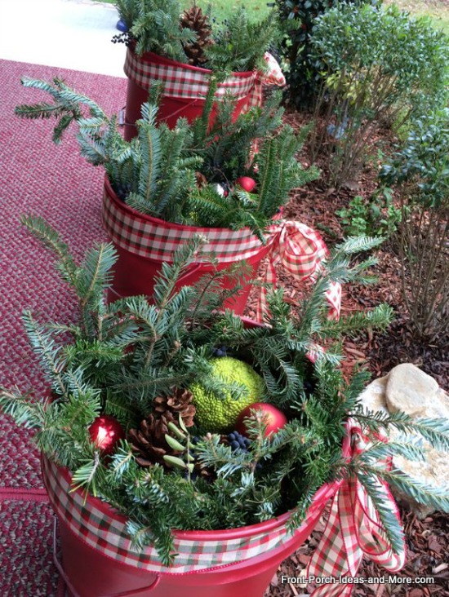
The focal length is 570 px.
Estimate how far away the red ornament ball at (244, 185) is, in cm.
170.0
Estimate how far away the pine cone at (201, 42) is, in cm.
233.6
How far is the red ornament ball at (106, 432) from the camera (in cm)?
97.5
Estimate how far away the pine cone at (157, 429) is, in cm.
96.8
